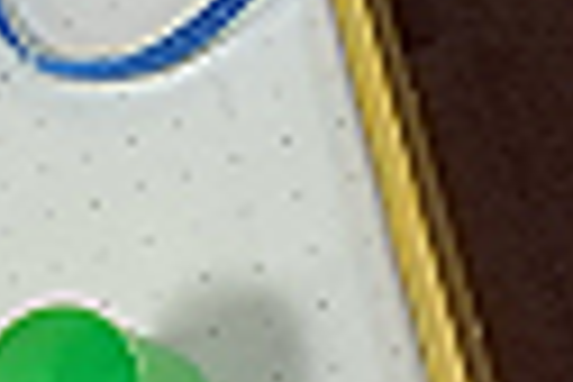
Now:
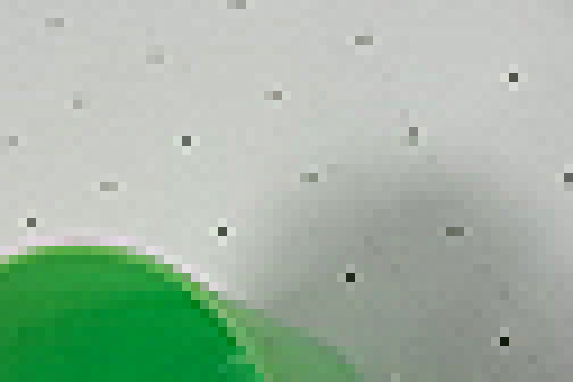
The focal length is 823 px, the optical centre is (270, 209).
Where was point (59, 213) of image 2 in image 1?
[70, 266]
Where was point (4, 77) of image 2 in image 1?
[53, 178]
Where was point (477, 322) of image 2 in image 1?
[267, 366]
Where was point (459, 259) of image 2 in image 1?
[265, 334]
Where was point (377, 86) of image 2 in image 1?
[245, 237]
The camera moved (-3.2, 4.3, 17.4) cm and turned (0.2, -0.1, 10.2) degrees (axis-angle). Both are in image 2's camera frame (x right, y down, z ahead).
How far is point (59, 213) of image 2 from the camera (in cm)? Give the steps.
Match in image 1: (70, 266)
Lens distortion: small
With the camera's turn undone = (70, 266) rotated by (-0.2, 0.1, -10.2) degrees = (85, 303)
Shift in y = 303 - 213 = 90 px
Pixels from centre = 303 - 209 = 94 px
Depth = (focal length * move down - pixels from centre * move ahead) / shift = (823 * 4.3 - 94 * 17.4) / 90 = (3538.9 - 1635.6) / 90 = 1903.3 / 90 = 21.1 cm
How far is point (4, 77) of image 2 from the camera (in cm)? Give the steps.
Match in image 1: (53, 178)
Lens distortion: small
With the camera's turn undone = (53, 178) rotated by (-0.2, 0.1, -10.2) degrees = (53, 220)
Shift in y = 220 - 77 = 143 px
Pixels from centre = 220 - 209 = 11 px
Depth = (focal length * move down - pixels from centre * move ahead) / shift = (823 * 4.3 - 11 * 17.4) / 143 = (3538.9 - 191.4) / 143 = 3347.5 / 143 = 23.4 cm
